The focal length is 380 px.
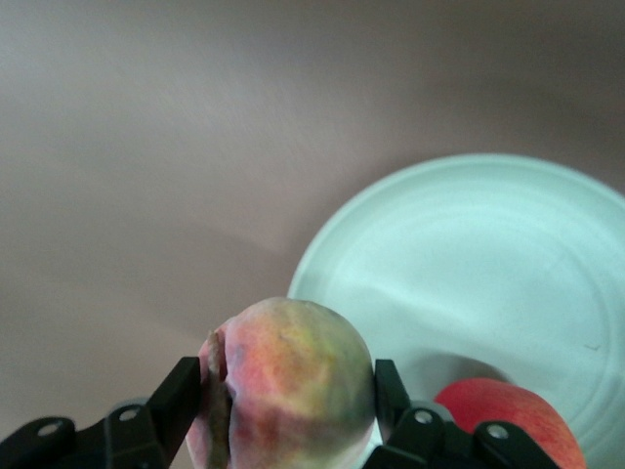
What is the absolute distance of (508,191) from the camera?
22.3 centimetres

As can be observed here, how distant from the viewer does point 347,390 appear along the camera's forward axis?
0.128 meters

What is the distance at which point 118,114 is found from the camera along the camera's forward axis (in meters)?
0.274

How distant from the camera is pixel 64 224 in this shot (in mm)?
295

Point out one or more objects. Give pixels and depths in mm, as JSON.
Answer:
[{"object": "green plate", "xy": [508, 275], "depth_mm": 232}, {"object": "pomegranate", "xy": [506, 399], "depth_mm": 193}]

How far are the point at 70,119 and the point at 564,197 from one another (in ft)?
1.122

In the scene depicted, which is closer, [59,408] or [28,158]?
[28,158]

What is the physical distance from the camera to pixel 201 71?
10.15 inches

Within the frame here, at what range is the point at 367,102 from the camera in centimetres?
23.8

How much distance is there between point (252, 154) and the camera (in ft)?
0.846

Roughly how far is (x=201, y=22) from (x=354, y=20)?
0.104 meters

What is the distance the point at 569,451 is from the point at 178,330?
251mm

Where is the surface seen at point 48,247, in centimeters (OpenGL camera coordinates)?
(-21.4, -0.9, -30.1)

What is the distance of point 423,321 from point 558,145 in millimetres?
133

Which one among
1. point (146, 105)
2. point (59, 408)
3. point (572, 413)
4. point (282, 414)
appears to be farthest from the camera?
point (59, 408)

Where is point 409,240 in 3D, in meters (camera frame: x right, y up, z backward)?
(0.060, -0.003, -0.241)

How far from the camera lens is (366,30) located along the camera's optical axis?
0.766 ft

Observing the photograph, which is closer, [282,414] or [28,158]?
[282,414]
